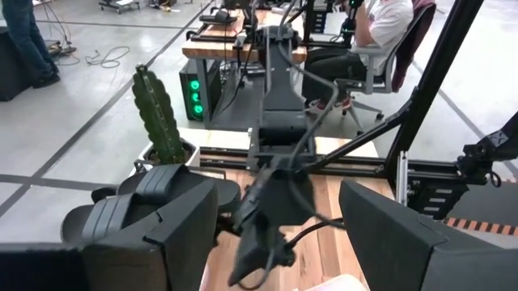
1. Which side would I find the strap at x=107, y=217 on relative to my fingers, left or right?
left
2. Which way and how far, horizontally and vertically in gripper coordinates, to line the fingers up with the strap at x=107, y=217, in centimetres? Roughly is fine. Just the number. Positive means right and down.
(-26, 20)
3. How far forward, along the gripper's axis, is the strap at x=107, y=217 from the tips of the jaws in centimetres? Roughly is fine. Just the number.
26
